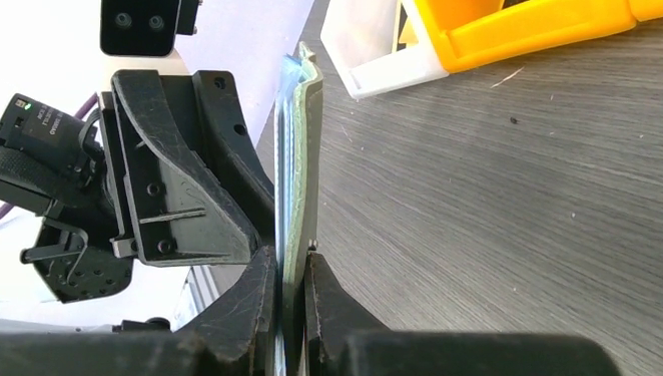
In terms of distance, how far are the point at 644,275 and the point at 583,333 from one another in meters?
0.040

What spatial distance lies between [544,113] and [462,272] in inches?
4.42

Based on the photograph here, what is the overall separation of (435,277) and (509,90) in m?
0.138

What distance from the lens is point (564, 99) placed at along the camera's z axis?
0.272m

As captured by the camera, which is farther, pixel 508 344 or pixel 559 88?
pixel 559 88

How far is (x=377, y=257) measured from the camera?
371 millimetres

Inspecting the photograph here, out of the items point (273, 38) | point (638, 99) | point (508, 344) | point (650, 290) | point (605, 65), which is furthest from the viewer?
point (273, 38)

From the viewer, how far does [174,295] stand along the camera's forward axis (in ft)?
2.637

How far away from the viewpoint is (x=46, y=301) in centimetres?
32.2

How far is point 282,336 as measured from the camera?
0.110 meters

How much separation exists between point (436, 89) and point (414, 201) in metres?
0.096

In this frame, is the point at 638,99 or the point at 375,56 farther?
the point at 375,56

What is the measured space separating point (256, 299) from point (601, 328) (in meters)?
0.196

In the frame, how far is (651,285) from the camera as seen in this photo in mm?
206

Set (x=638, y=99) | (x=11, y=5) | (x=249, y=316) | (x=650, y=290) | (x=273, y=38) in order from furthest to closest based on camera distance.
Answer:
1. (x=273, y=38)
2. (x=11, y=5)
3. (x=638, y=99)
4. (x=650, y=290)
5. (x=249, y=316)

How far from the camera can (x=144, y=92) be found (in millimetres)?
210

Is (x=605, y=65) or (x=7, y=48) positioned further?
(x=7, y=48)

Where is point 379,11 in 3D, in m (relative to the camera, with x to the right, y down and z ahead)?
(0.044, -0.167, 0.422)

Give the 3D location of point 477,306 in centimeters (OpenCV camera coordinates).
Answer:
(9.1, 7.5, 27.6)

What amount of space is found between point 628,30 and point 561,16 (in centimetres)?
4.2

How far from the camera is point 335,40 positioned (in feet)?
1.316

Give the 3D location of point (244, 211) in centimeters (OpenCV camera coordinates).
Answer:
(-4.0, 1.1, 19.7)

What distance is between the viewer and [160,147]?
19.6 centimetres
